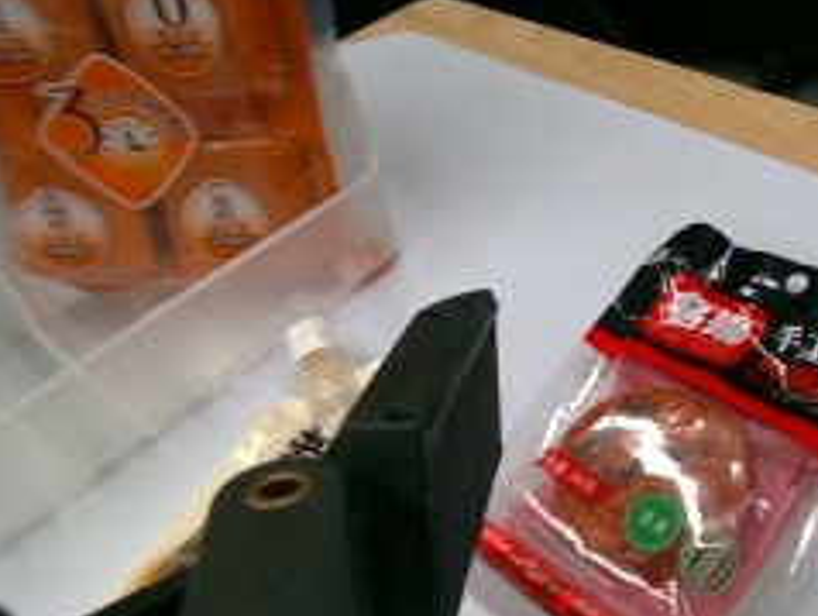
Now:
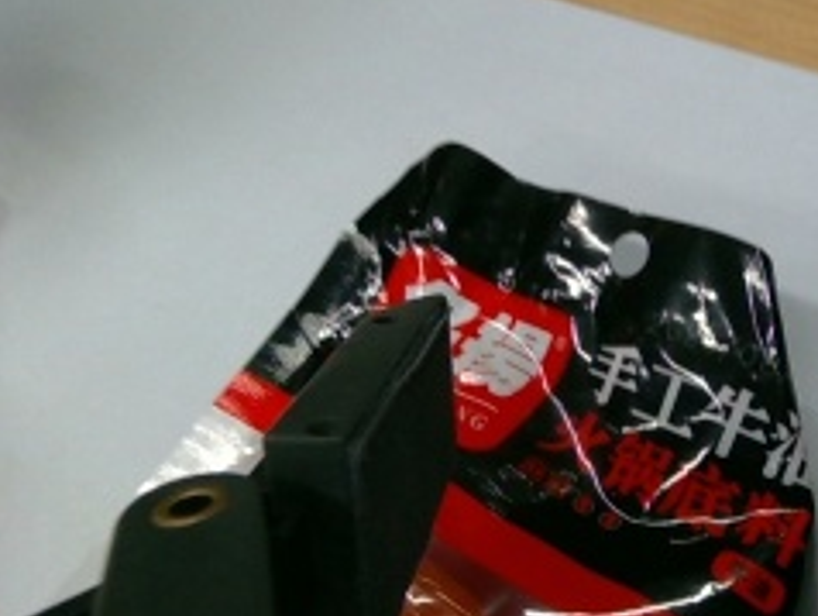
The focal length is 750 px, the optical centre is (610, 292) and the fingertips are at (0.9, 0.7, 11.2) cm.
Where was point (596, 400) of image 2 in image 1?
[777, 349]
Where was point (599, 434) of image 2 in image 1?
[782, 363]
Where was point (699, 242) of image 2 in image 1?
out of view
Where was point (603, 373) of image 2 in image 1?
[782, 337]
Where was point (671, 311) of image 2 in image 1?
out of view
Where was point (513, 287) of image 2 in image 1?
[734, 295]
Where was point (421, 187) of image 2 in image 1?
[683, 244]
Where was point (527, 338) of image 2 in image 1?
[741, 320]
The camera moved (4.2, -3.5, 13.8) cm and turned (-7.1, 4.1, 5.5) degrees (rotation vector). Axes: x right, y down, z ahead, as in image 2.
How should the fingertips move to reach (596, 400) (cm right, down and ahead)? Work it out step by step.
Match in image 1: (777, 349)
Lens distortion: small
Corrected for the turn = (777, 349) rotated by (7.1, -4.1, -5.5) degrees = (722, 242)
Shift in y = 242 − 400 = -158 px
Pixels from centre = 242 − 292 = -50 px
Depth = (focal length × move down − pixels from centre × move ahead) / shift = (750 × (-3.5) − (-50) × 13.8) / (-158) = (-2625 − (-690)) / (-158) = -1935 / (-158) = 12.2 cm
Right of the camera = (x − centre x) × depth / focal length = (596 − 610) × 12.2 / 750 = -0.2 cm
Down from the camera = (y − centre y) × depth / focal length = (400 − 292) × 12.2 / 750 = 1.8 cm
From the fingertips = (right, down, depth) − fingertips = (-0.2, 1.8, 12.2) − (0.9, 0.7, 11.2) = (-1.1, 1.1, 1.0) cm
Is that point where the fingertips would close? maybe
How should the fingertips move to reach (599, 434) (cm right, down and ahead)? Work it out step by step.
Match in image 1: (782, 363)
Lens distortion: small
Corrected for the turn = (782, 363) rotated by (7.1, -4.1, -5.5) degrees = (727, 256)
Shift in y = 256 − 434 = -178 px
Pixels from centre = 256 − 292 = -36 px
Depth = (focal length × move down − pixels from centre × move ahead) / shift = (750 × (-3.5) − (-36) × 13.8) / (-178) = (-2625 − (-496.8)) / (-178) = -2128.2 / (-178) = 12.0 cm
Right of the camera = (x − centre x) × depth / focal length = (599 − 610) × 12.0 / 750 = -0.2 cm
Down from the camera = (y − centre y) × depth / focal length = (434 − 292) × 12.0 / 750 = 2.3 cm
From the fingertips = (right, down, depth) − fingertips = (-0.2, 2.3, 12.0) − (0.9, 0.7, 11.2) = (-1.1, 1.6, 0.8) cm
Is that point where the fingertips would close? maybe
